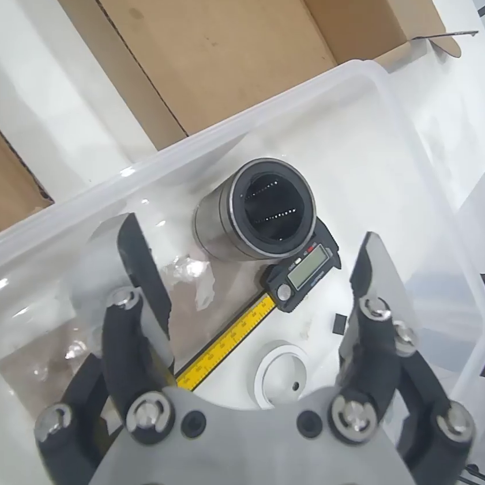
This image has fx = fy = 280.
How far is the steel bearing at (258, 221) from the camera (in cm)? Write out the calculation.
Physical span ≈ 5.0 cm
Opposite edges: (225, 180), (288, 257)
Span in pixels = √((288 − 225)² + (257 − 180)²) = 99 px
Distance from the camera = focal length × physical span ÷ span in pixels = 280 × 5.0 ÷ 99 = 14.1 cm
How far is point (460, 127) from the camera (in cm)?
37.6
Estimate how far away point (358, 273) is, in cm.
11.2
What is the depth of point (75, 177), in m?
0.161
